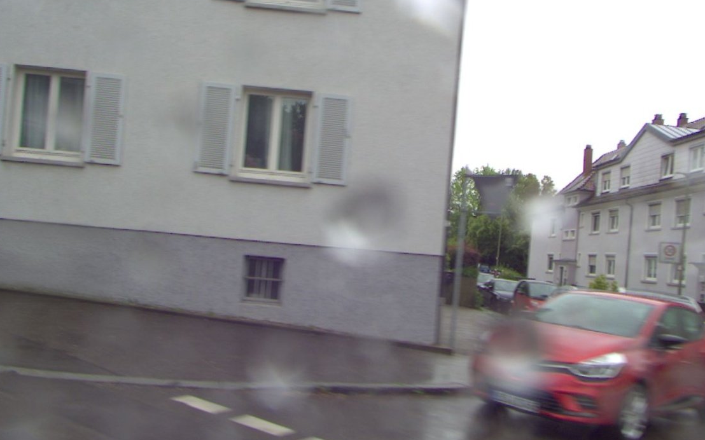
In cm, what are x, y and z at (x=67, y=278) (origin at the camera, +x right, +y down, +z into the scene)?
(-468, 93, 1033)

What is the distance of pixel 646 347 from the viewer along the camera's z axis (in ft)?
21.1

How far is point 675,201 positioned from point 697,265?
479cm

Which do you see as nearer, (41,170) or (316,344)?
(316,344)

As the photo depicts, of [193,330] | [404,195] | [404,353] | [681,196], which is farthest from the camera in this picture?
[681,196]

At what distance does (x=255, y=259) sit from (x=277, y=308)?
863 millimetres

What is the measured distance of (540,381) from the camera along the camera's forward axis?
5936mm

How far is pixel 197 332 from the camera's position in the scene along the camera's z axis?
347 inches

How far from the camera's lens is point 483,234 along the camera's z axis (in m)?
71.3

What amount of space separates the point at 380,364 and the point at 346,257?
1775mm

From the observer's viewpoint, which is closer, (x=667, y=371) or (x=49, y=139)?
(x=667, y=371)

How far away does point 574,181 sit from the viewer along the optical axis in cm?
5343

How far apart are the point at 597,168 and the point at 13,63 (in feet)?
129

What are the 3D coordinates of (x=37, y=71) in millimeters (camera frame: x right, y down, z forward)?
(-5203, -2349, 10580)

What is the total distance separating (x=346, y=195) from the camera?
10388 millimetres

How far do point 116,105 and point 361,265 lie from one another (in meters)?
4.70

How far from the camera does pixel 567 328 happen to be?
262 inches

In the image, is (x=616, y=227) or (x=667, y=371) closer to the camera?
(x=667, y=371)

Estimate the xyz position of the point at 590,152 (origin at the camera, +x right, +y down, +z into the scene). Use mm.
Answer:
(19416, -5242, 51278)

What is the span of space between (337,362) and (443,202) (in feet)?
10.1

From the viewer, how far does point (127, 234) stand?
1031 centimetres

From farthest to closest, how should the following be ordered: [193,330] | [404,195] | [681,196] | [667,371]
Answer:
1. [681,196]
2. [404,195]
3. [193,330]
4. [667,371]

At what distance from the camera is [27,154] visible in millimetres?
10518
